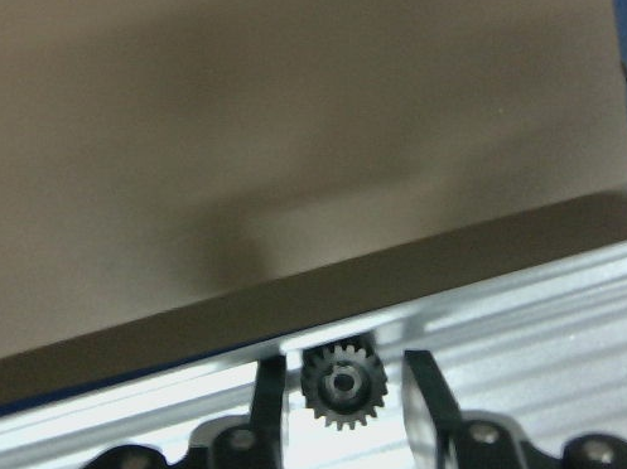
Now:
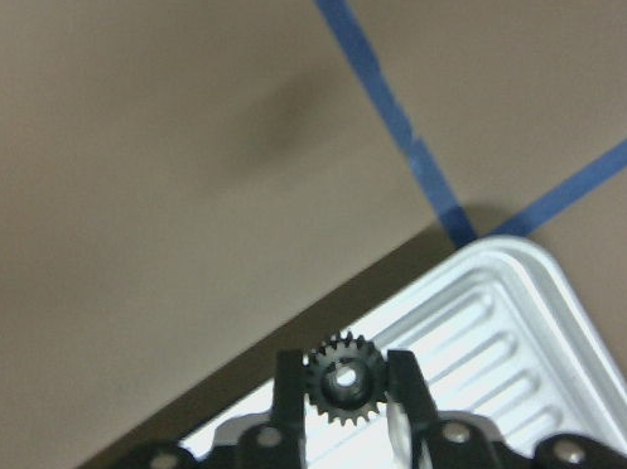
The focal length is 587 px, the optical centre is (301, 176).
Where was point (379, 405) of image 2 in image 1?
on the gripper
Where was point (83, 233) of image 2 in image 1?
[143, 32]
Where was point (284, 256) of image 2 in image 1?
[410, 161]
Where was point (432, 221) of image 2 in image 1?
out of view
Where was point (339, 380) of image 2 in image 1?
moved
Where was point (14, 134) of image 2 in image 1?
out of view
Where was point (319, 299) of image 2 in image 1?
[436, 239]
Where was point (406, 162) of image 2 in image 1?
[625, 82]
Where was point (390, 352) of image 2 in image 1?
on the gripper
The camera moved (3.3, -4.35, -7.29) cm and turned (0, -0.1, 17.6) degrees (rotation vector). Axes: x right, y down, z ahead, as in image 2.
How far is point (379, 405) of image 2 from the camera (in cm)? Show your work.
Match in image 1: it moves with the camera, so can't triangulate
Depth by eye: about 13.4 cm
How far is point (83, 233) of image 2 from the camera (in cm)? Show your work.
Match in image 1: (143, 32)
Lens distortion: small
With the camera's turn undone = (143, 32) rotated by (0, 0.1, -17.6) degrees = (108, 86)
Parallax in y = 86 - 233 = -147 px
Pixels from centre = 86 - 176 = -90 px
Depth = (focal length * move down - pixels from centre * move ahead) / parallax = (587 * (-4.35) - (-90) * (-7.29)) / (-147) = (-2553.45 - 656.1) / (-147) = -3209.55 / (-147) = 21.8 cm
